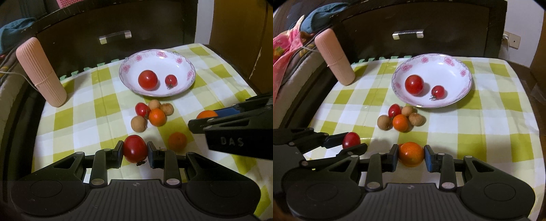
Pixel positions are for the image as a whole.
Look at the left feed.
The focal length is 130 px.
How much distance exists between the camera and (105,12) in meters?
0.255

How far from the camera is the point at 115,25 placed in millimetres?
293

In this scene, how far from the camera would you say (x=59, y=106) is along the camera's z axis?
29.8cm

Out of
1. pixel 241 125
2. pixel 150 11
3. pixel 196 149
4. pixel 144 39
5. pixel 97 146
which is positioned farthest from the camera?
pixel 144 39

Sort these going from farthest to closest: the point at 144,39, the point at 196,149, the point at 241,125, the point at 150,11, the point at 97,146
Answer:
the point at 144,39 > the point at 150,11 > the point at 97,146 > the point at 196,149 > the point at 241,125

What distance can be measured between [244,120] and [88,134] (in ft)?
0.827

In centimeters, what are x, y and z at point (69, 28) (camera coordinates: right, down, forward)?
(-18.6, -24.5, 25.9)

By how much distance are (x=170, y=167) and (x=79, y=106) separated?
10.82 inches

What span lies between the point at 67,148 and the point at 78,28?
0.316 meters

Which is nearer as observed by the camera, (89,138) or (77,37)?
(89,138)

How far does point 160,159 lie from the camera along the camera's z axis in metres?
0.104

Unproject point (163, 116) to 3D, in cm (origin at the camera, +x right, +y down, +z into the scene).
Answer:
(4.9, 0.4, 22.6)

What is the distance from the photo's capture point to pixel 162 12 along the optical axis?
281mm

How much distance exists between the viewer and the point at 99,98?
29.9cm

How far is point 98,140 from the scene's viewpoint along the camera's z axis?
23.6 cm

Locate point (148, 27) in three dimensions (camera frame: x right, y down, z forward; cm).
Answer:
(3.6, -26.4, 31.8)

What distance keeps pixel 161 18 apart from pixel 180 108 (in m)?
0.280

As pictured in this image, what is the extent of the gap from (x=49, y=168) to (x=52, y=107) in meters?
0.303

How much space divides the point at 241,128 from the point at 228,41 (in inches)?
35.76

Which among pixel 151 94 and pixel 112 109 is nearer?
pixel 151 94

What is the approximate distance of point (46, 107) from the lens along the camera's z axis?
0.303 meters

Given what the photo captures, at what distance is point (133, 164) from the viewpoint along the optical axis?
0.205m

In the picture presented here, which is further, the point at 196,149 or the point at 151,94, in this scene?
the point at 151,94
